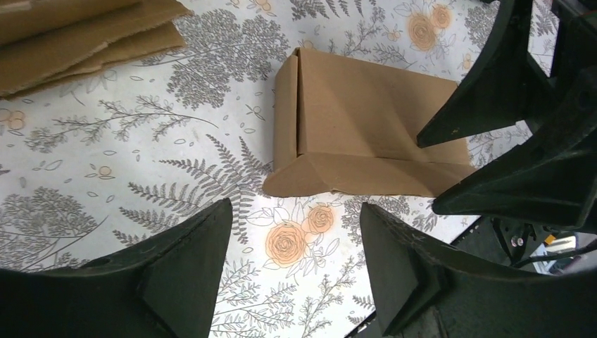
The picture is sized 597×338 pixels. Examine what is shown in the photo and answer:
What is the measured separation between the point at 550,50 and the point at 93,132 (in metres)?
0.598

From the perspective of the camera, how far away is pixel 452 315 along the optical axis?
2.39 inches

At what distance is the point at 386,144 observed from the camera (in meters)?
0.250

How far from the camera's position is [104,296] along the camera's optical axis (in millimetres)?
54

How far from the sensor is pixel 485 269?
7.0 centimetres

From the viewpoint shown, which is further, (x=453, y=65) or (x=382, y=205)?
(x=453, y=65)

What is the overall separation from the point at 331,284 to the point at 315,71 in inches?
7.81

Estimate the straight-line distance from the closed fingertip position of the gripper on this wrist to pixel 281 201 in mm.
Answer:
132

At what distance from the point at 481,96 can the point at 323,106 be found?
11.5cm

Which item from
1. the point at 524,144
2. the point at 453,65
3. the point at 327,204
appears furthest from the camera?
the point at 453,65

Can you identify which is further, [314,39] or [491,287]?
[314,39]

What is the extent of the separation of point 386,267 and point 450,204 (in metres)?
0.115

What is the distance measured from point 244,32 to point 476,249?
0.361 meters

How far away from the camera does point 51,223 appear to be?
0.703 feet

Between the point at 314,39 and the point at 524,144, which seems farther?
the point at 314,39

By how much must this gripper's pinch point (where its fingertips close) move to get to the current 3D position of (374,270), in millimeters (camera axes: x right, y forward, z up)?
(32, -28, -21)

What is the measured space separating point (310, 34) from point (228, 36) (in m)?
0.083

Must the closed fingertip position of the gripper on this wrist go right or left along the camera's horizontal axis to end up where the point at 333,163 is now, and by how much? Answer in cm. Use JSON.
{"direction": "right", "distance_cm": 2.7}

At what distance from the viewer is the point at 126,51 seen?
20.6cm

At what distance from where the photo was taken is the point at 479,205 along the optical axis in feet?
0.638

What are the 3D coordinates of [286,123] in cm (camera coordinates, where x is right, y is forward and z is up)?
(-1.0, 24.4, 3.9)

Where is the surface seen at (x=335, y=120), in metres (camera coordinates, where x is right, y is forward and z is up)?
(0.028, 0.237, 0.041)

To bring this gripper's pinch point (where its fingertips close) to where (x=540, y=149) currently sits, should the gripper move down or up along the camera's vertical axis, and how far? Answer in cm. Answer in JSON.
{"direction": "up", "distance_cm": 3.0}

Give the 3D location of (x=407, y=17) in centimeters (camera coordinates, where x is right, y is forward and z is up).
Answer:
(12.6, 34.9, 17.9)

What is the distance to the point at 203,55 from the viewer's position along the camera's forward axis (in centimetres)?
26.0

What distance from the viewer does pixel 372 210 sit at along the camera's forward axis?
128 millimetres

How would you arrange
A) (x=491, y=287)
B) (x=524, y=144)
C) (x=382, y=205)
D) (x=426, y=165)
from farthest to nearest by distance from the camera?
(x=382, y=205)
(x=426, y=165)
(x=524, y=144)
(x=491, y=287)
